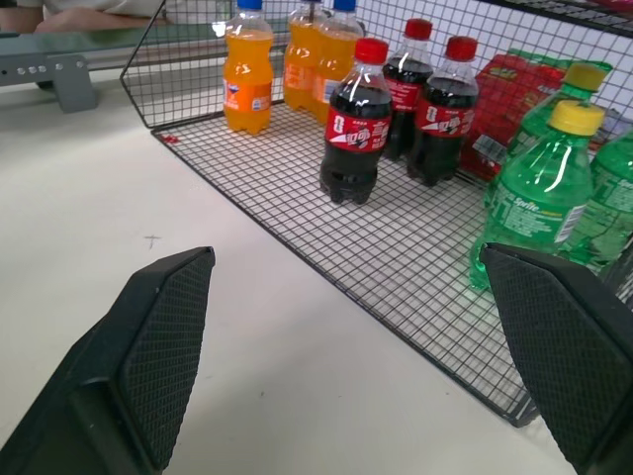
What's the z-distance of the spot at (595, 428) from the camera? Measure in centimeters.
Around 6.3 cm
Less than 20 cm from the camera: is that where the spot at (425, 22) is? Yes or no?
No
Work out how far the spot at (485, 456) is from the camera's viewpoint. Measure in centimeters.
Around 22.5 cm
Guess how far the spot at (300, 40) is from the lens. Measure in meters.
Around 0.523 m
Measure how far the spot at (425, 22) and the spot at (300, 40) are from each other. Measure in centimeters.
Around 18.1 cm
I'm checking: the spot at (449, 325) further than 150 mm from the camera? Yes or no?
Yes
